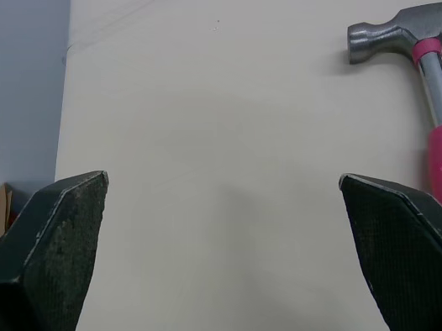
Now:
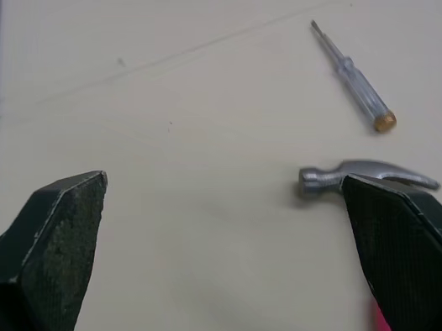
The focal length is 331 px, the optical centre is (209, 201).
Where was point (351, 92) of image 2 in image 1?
out of view
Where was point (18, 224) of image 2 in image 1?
on the gripper
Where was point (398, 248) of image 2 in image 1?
on the gripper
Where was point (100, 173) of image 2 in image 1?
on the gripper
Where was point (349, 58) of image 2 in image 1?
out of view
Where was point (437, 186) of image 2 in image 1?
out of view
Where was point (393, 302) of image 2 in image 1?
on the gripper
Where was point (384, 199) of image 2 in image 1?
on the gripper
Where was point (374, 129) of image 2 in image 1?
out of view
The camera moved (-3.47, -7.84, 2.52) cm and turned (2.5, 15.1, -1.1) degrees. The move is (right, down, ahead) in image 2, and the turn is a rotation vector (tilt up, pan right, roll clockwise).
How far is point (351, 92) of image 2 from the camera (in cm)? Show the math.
In image 1: out of view, so can't triangulate
Estimated depth ≈ 25.0 cm
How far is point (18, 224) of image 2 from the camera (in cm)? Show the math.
In image 1: it moves with the camera, so can't triangulate
Estimated depth ≈ 6.3 cm
